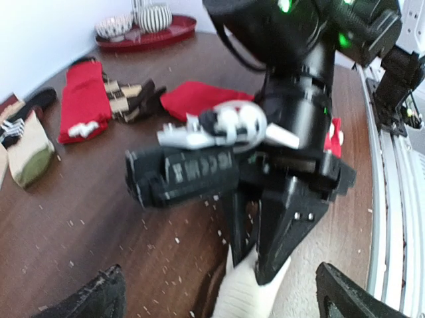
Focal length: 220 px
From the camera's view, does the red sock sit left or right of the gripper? Left.
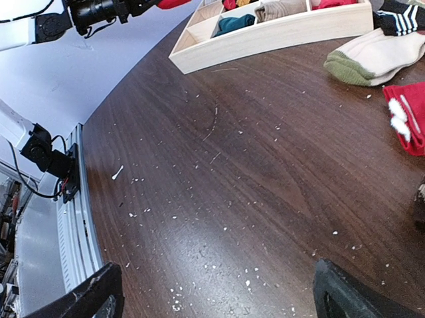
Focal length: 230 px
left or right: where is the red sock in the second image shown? Right.
